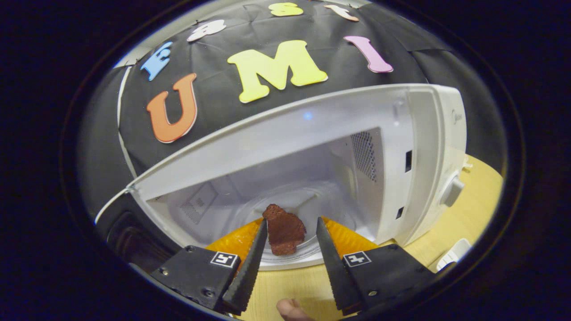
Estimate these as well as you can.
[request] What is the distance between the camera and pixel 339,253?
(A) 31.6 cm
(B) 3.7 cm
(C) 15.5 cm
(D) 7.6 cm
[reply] D
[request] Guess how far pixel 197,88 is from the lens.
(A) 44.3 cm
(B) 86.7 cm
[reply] A
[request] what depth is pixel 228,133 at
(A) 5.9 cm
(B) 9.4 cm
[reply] B
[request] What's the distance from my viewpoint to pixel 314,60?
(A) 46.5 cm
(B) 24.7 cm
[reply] A
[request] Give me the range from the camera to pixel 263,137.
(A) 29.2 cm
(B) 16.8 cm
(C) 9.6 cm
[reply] C
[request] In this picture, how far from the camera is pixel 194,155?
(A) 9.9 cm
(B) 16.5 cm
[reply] A
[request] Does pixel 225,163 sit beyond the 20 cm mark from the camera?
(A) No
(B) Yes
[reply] A
